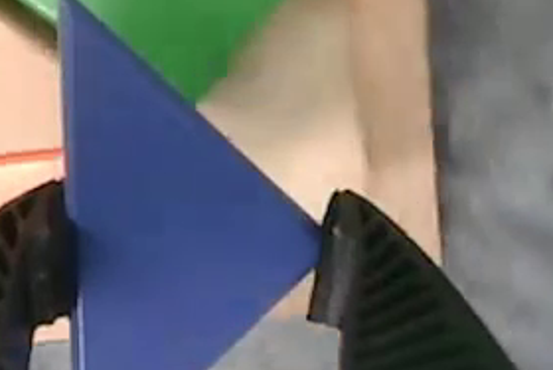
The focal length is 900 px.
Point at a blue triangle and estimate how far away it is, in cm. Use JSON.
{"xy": [192, 244], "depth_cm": 11.9}
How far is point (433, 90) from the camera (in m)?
0.14
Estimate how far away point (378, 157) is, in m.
0.14
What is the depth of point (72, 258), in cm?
11.7
